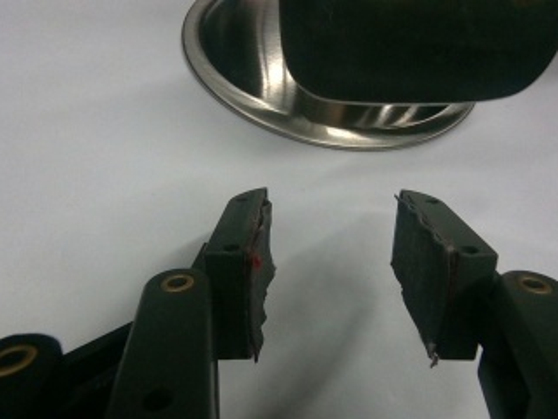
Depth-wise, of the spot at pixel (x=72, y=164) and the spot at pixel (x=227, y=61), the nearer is the spot at pixel (x=72, y=164).
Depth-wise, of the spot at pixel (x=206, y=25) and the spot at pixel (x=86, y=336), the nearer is the spot at pixel (x=86, y=336).
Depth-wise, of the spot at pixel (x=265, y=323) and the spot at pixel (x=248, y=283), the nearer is the spot at pixel (x=248, y=283).
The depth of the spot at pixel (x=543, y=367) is 45 millimeters.
